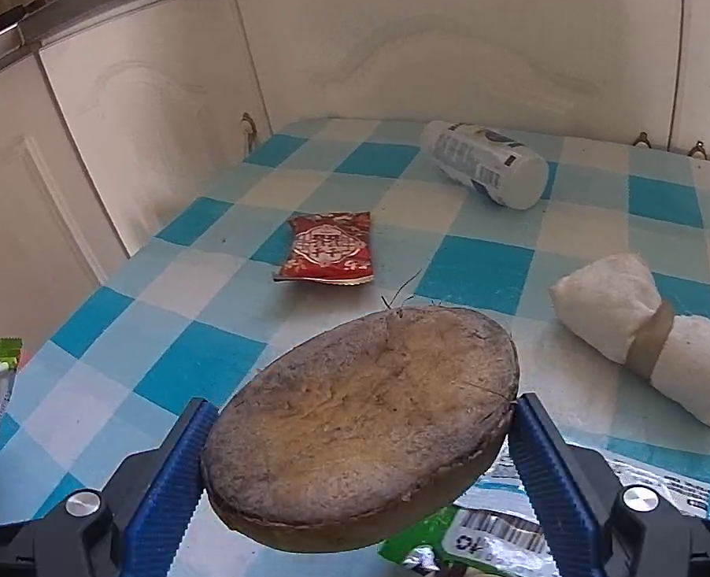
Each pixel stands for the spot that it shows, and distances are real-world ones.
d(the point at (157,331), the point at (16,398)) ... 4.2 in
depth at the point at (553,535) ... 3.3 in
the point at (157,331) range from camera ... 10.6 in
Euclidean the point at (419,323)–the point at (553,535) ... 2.7 in
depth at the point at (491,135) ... 11.7 in
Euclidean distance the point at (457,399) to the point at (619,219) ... 9.1 in
